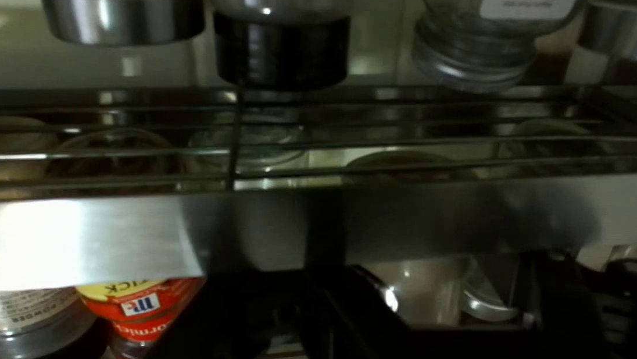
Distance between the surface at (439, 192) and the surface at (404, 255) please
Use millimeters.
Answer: 21 mm.
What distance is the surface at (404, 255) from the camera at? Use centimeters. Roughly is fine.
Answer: 11 cm.
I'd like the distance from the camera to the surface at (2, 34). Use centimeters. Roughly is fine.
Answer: 15 cm.
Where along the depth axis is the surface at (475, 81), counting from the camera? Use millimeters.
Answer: 145 mm.
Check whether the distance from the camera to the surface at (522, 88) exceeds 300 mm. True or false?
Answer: False.
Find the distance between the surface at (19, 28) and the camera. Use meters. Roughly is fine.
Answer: 0.15 m.
